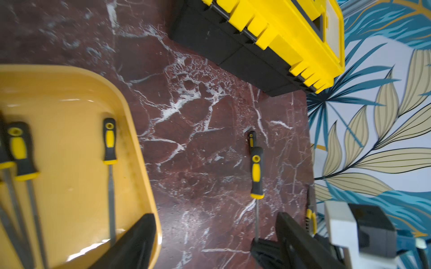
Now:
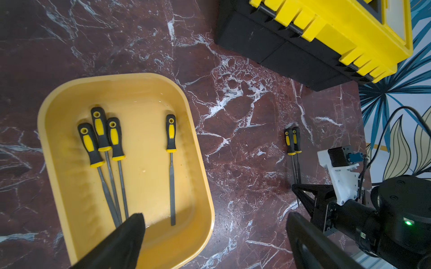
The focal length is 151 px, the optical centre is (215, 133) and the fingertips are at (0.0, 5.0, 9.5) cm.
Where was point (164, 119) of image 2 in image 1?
[100, 124]
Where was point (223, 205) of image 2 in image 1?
[176, 217]
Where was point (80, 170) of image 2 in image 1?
out of view
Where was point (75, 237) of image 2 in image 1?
out of view
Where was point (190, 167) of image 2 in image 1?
[134, 180]
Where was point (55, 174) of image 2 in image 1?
out of view
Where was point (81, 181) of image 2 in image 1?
out of view
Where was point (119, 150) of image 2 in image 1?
[29, 165]
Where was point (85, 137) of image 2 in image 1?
out of view
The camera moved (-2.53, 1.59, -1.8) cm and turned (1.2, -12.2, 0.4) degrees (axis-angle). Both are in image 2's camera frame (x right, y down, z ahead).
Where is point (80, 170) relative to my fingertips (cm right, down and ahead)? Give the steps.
In image 1: out of view, so can't triangulate
Depth ≈ 20.1 cm
Right of the camera ≈ -18.0 cm
Down from the camera ≈ 4.5 cm
From the fingertips = (right, down, depth) − fingertips = (-18.0, 4.5, 20.1) − (0.0, 5.0, 9.5) = (-18.0, -0.5, 10.6) cm
Is that point where the fingertips would close? no
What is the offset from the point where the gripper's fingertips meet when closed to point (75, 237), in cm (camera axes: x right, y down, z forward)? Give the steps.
In image 1: out of view, so can't triangulate
Depth ≈ 16.2 cm
Right of the camera ≈ -15.1 cm
Down from the camera ≈ 10.5 cm
From the fingertips = (right, down, depth) − fingertips = (-15.1, 10.5, 16.2) − (0.0, 5.0, 9.5) = (-15.1, 5.5, 6.7) cm
Is that point where the fingertips would close? no
